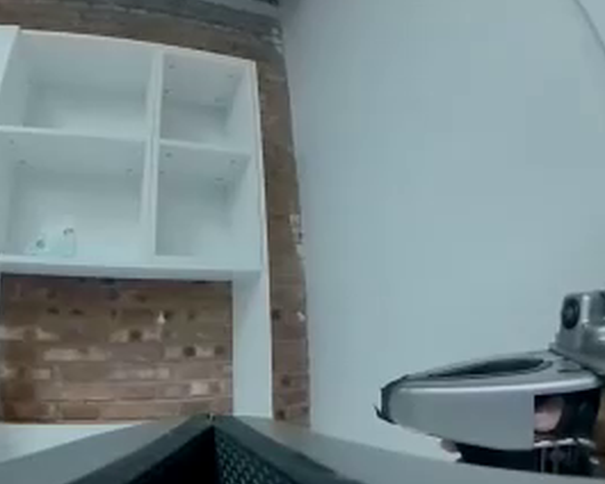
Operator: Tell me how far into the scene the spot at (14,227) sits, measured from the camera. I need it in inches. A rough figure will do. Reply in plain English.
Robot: In this image, the depth of the spot at (14,227) is roughly 30 in.
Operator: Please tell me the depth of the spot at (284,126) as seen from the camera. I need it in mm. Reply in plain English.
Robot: Measured from the camera, the spot at (284,126) is 1393 mm away.
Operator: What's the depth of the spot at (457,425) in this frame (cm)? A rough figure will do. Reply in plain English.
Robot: The z-distance from the camera to the spot at (457,425) is 16 cm.
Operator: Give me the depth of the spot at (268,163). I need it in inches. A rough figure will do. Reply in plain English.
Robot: The range from the camera to the spot at (268,163) is 52 in.
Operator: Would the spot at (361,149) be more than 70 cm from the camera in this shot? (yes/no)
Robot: Yes
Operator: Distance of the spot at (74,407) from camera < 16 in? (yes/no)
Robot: No
